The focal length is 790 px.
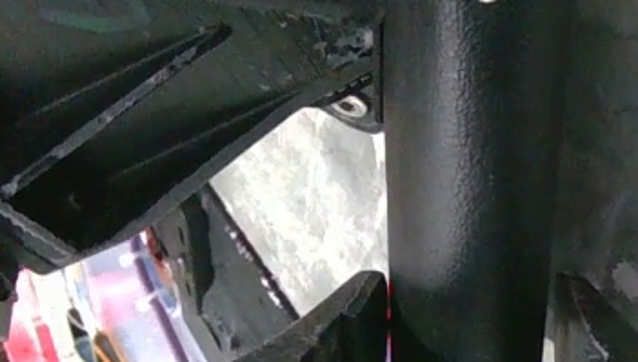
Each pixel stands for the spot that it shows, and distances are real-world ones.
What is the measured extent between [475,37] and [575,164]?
1.88 inches

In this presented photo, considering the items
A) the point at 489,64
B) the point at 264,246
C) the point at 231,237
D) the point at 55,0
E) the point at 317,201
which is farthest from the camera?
the point at 231,237

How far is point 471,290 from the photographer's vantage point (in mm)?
116

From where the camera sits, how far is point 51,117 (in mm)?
160

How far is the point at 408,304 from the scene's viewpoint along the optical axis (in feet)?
0.41

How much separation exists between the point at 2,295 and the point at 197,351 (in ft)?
1.04

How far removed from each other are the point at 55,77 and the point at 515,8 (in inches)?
3.65

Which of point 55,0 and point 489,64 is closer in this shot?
point 489,64

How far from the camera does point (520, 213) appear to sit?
111mm

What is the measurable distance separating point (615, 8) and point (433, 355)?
0.06 m

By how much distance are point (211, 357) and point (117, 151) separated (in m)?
0.28

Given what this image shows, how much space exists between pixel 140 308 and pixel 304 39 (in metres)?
0.48

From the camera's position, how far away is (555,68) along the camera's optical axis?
0.336ft

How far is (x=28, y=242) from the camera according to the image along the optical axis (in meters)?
0.17

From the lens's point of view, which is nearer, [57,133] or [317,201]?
[57,133]

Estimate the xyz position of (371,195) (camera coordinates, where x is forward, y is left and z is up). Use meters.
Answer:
(0.216, -0.015, -0.004)

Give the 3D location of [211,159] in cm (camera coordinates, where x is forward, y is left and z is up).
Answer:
(16.9, 2.1, 0.4)

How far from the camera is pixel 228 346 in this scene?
0.39 m

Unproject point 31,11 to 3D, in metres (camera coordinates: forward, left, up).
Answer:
(0.145, 0.046, 0.028)

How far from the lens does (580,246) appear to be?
13.9 centimetres

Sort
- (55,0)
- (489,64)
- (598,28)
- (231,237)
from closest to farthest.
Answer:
(489,64) → (598,28) → (55,0) → (231,237)

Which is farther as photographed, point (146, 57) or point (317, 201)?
point (317, 201)

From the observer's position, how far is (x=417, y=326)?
0.13 m
